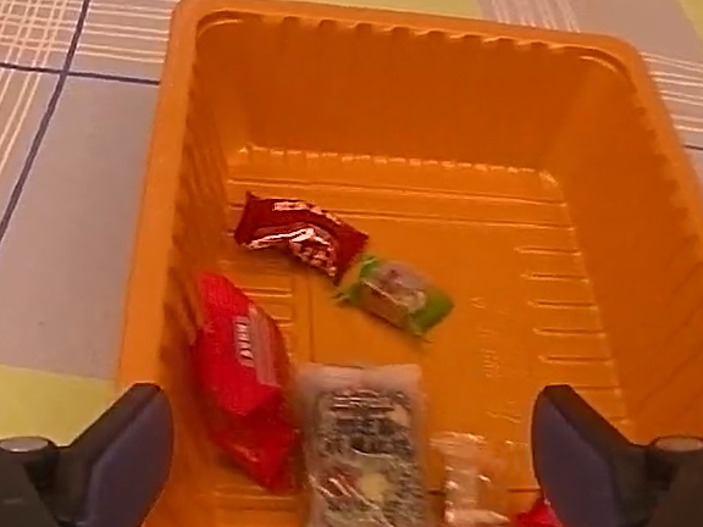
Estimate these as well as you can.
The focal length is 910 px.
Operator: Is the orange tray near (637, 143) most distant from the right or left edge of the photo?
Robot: Left.
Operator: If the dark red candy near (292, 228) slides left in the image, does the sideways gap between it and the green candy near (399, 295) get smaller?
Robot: No.
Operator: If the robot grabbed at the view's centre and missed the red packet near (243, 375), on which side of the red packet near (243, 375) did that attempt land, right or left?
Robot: Right.
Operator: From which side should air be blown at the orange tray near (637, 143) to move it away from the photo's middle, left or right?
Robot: Left.
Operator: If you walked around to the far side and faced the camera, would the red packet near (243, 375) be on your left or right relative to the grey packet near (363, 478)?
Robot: Right.
